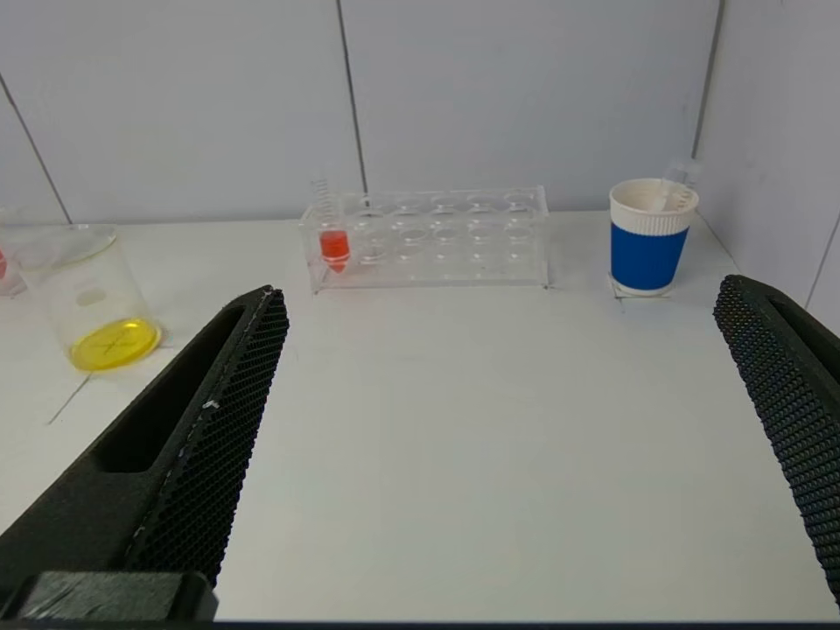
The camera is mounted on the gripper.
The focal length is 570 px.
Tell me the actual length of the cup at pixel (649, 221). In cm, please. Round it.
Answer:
11
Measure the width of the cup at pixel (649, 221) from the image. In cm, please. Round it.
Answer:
6
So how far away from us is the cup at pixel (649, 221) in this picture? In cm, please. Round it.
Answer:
48
